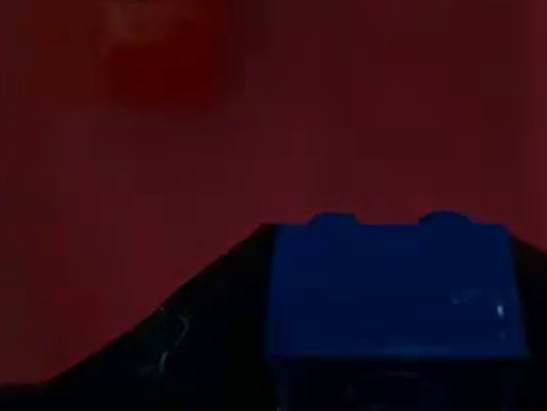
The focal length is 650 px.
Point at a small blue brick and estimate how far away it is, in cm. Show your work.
Location: (393, 316)
Opposite edges: (270, 331), (526, 331)
Size in pixels = 526 - 270 = 256 px
Real size ≈ 3.0 cm
Depth = focal length × real size / size in pixels = 650 × 3.0 / 256 = 7.6 cm
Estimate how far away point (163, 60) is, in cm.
12.3
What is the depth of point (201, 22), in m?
0.125
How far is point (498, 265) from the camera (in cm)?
7.9
